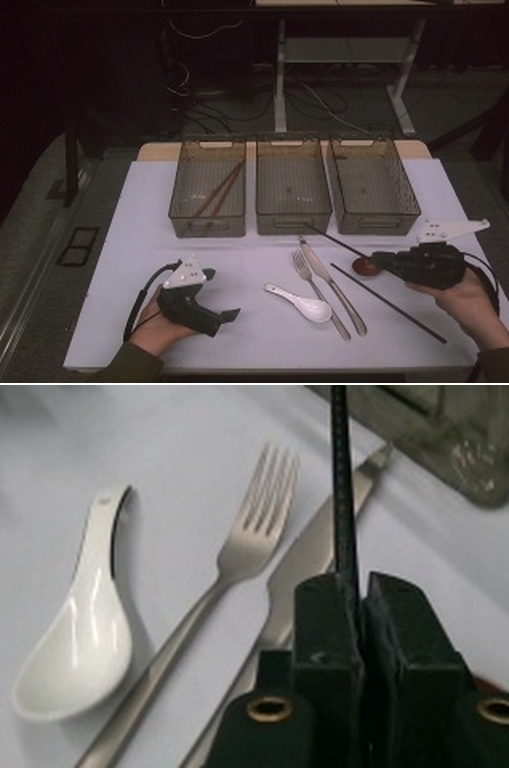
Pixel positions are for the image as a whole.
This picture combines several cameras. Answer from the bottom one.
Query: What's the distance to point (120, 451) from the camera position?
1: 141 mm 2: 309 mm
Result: 2
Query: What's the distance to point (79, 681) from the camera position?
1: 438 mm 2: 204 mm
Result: 2
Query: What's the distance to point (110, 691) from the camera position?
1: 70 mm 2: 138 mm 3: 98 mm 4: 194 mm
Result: 4
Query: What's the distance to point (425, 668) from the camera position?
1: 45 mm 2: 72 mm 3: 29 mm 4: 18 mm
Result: 2
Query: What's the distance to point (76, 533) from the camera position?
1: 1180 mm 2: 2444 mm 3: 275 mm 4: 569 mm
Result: 3
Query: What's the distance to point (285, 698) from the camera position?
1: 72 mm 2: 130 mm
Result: 1
